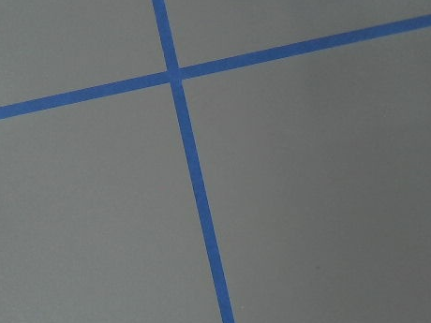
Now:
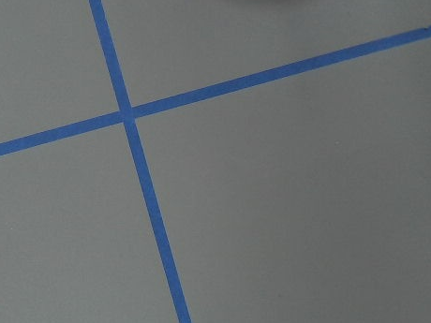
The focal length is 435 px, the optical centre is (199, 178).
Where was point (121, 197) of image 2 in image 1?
[163, 158]
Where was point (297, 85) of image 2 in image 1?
[348, 55]
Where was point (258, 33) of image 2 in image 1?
[311, 0]
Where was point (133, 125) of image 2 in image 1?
[180, 87]
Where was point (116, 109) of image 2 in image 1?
[164, 68]
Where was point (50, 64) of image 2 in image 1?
[99, 19]
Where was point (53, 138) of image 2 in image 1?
[99, 94]
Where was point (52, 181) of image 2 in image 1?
[96, 138]
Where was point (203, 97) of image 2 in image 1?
[252, 62]
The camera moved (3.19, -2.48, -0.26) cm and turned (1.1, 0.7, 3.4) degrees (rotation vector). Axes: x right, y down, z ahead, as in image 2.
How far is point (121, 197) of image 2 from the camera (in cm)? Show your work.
Same point in image 1: (163, 158)
Lens distortion: small
With the camera's turn undone = (163, 158) rotated by (-1.1, -0.7, -3.4) degrees = (157, 169)
Parallax in x = 157 - 121 = 36 px
Pixels from centre = 157 - 199 = -42 px
Depth = (focal length · move right - pixels from centre · move ahead) / parallax = (435 · 3.19 - (-42) · (-0.26)) / 36 = (1387.65 - 10.92) / 36 = 1376.73 / 36 = 38.2 cm
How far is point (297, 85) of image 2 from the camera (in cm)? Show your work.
Same point in image 1: (348, 55)
Lens distortion: small
With the camera's turn undone = (348, 55) rotated by (-1.1, -0.7, -3.4) degrees = (334, 56)
Parallax in x = 334 - 297 = 37 px
Pixels from centre = 334 - 199 = 135 px
Depth = (focal length · move right - pixels from centre · move ahead) / parallax = (435 · 3.19 - 135 · (-0.26)) / 37 = (1387.65 - (-35.1)) / 37 = 1422.75 / 37 = 38.5 cm
